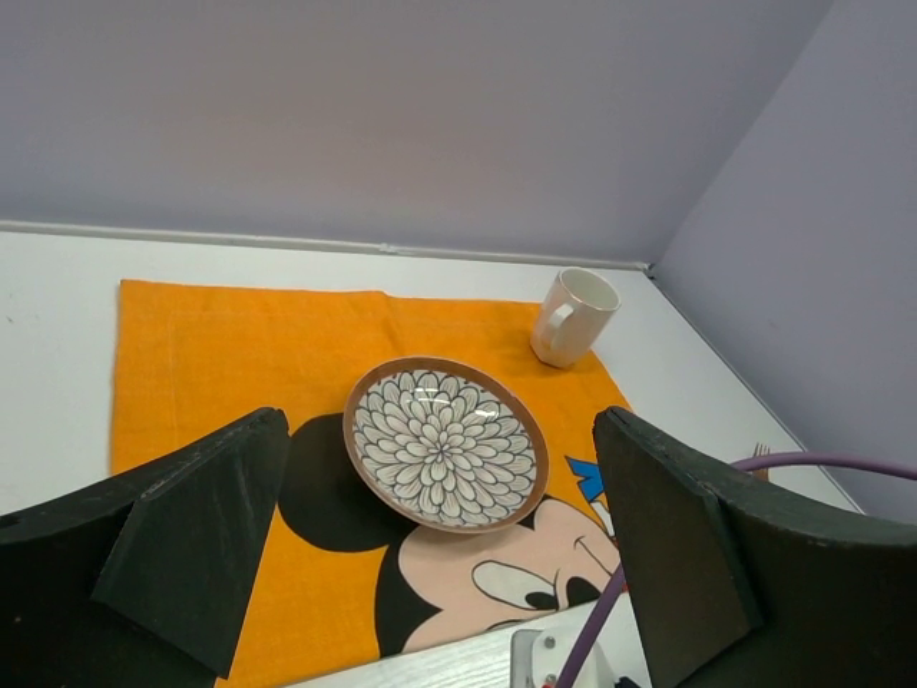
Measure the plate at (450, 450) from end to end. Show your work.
True size ≈ 20.2 cm
Edges: (357, 386), (536, 505)
Size in the image = √((536 - 357)² + (505 - 386)²) = 215 px
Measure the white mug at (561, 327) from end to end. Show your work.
True size ≈ 12.8 cm
Edges: (540, 359), (598, 276)
Size in the image = √((598 - 540)² + (359 - 276)²) = 101 px
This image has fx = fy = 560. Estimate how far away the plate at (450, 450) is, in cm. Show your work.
Distance from the camera = focal length · true size / size in the image = 560 · 20.2 / 215 = 52.6 cm
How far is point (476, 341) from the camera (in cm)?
70.2
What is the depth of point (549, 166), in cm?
82.1
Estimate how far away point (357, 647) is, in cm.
40.0
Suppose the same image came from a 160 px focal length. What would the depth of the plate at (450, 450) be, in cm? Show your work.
Distance from the camera = focal length · true size / size in the image = 160 · 20.2 / 215 = 15.0 cm
